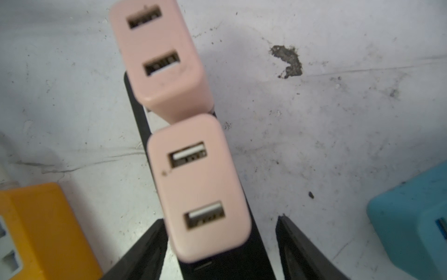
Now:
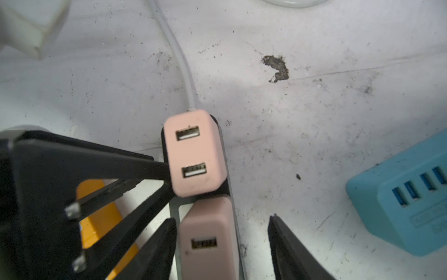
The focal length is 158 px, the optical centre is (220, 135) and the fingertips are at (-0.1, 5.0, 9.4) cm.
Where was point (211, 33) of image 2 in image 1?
[209, 13]
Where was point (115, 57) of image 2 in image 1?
[87, 35]
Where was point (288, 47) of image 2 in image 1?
[302, 36]
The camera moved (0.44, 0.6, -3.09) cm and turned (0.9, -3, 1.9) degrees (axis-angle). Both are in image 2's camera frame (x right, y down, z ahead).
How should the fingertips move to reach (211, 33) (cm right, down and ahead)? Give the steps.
Match in image 1: (209, 13)
Lens distortion: small
Without the rotation = (209, 13) rotated by (-0.9, 3, -1.9) degrees = (213, 18)
Parallax in y = 18 - 33 = -15 px
Pixels from centre = 18 - 135 = -117 px
Depth = (focal length * move down - pixels from centre * move ahead) / parallax = (158 * 0.6 - (-117) * (-3.09)) / (-15) = (94.8 - 361.53) / (-15) = -266.73 / (-15) = 17.8 cm
Right of the camera: about -1.1 cm
Down from the camera: about -10.8 cm
From the fingertips = (right, down, depth) - fingertips = (-1.1, -10.8, 17.8) - (-0.1, 5.0, 9.4) = (-1.0, -15.8, 8.4) cm
Is that point where the fingertips would close? no
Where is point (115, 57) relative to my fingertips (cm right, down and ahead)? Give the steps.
Match in image 1: (87, 35)
Lens distortion: small
Without the rotation = (87, 35) rotated by (-0.9, 3, -1.9) degrees = (99, 47)
Parallax in x = 99 - 115 = -16 px
Pixels from centre = 99 - 220 = -121 px
Depth = (focal length * move right - pixels from centre * move ahead) / parallax = (158 * 0.44 - (-121) * (-3.09)) / (-16) = (69.52 - 373.89) / (-16) = -304.37 / (-16) = 19.0 cm
Right of the camera: about -12.6 cm
Down from the camera: about -8.8 cm
From the fingertips = (right, down, depth) - fingertips = (-12.6, -8.8, 19.0) - (-0.1, 5.0, 9.4) = (-12.5, -13.8, 9.6) cm
Is that point where the fingertips would close? no
